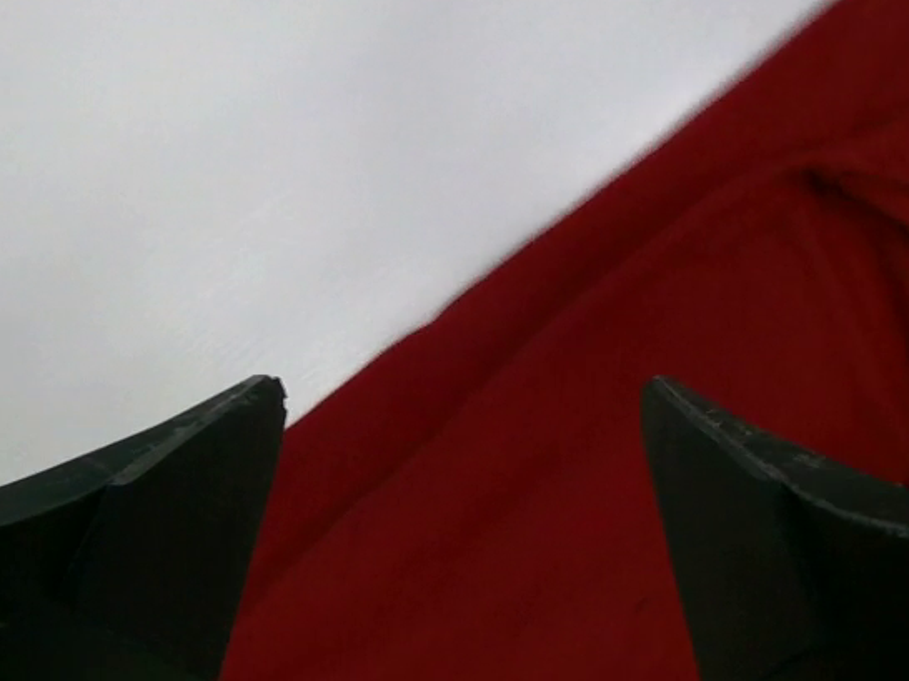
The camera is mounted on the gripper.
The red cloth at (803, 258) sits sixteen centimetres from the gripper's fingertips.
